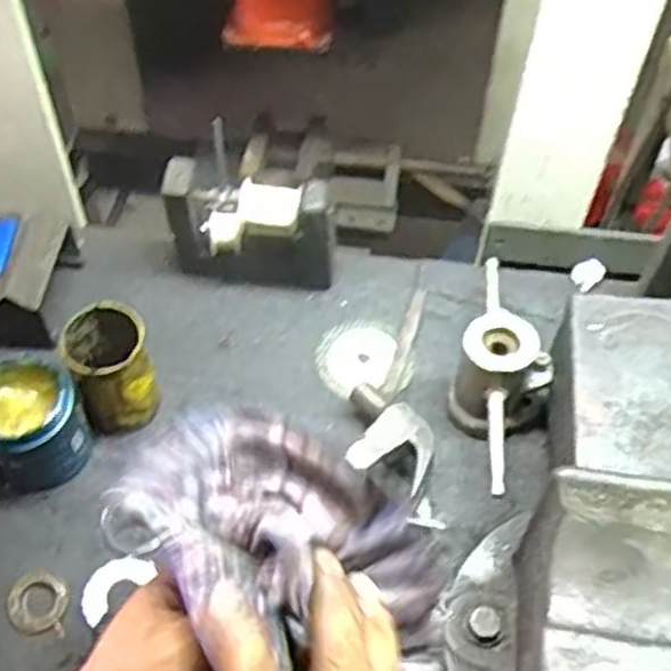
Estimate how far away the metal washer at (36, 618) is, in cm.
74.5
